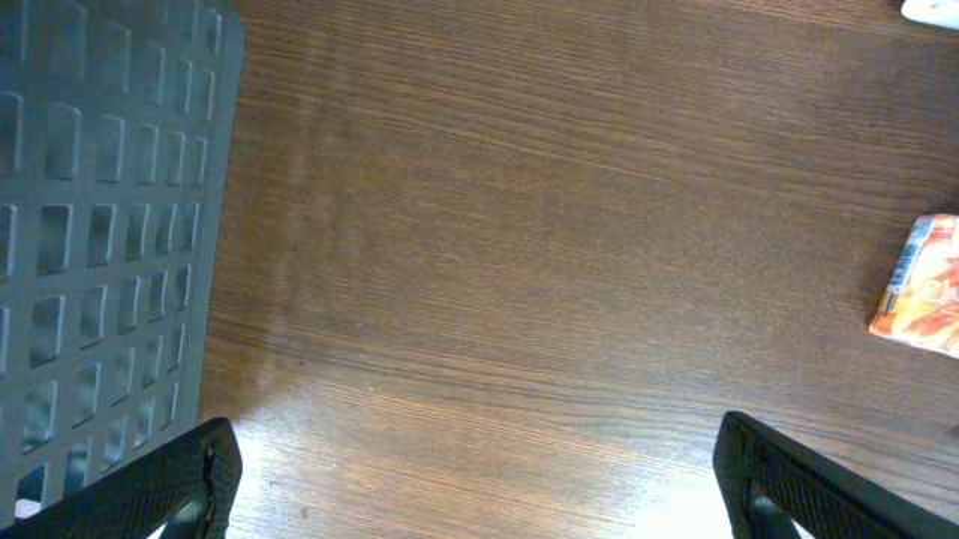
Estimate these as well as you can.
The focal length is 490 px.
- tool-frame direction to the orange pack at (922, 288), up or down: down
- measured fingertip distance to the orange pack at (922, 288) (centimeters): 31
